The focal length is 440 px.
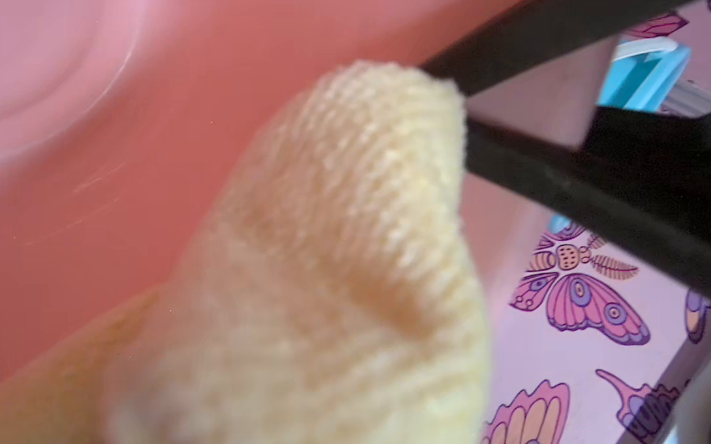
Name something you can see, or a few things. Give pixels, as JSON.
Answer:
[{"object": "pale-yellow cloth", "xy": [320, 308]}]

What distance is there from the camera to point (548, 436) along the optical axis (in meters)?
0.58

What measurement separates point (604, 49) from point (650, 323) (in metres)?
0.65

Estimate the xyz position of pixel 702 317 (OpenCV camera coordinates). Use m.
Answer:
(0.432, 0.105, 0.609)

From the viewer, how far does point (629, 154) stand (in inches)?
3.63

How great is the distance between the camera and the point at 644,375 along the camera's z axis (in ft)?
1.95

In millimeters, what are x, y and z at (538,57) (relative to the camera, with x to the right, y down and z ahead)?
(30, -26, 73)

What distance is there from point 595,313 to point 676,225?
62.1cm

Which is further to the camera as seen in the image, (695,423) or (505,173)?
(695,423)

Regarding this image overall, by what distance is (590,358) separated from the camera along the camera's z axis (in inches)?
23.92

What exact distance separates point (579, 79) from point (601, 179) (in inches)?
0.68

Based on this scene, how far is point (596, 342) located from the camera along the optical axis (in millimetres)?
613

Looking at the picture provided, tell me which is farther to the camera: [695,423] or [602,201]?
[695,423]

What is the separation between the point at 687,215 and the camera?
73 mm

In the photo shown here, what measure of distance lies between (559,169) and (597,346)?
61.3 cm

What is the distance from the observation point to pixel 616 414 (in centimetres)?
58.4

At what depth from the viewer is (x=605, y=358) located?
0.61m
